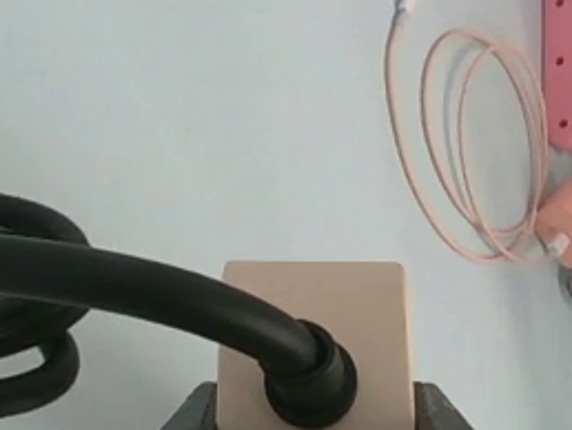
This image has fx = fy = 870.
Prompt: What's the camera depth reading for the spot at (420,309)? Reply in plain English.
Response: The range from the camera to the spot at (420,309) is 42.9 cm.

Prompt: Which is the closer of the two, the spot at (484,25) or the spot at (69,98)? Reply in plain English.
Response: In the depth comparison of the spot at (484,25) and the spot at (69,98), the closer one is the spot at (69,98).

Prompt: Estimate the distance from the camera to the spot at (129,249). Reply in plain English.
Response: The depth of the spot at (129,249) is 30.8 cm.

Prompt: Need the farther of the spot at (160,420) and the spot at (460,193) from the camera. Reply in plain English.
Response: Between the spot at (160,420) and the spot at (460,193), the greater distance from the camera belongs to the spot at (460,193).

Prompt: Can you tell how far the spot at (446,313) is from the camera? Reply in plain English.
Response: From the lens, the spot at (446,313) is about 44.5 cm away.

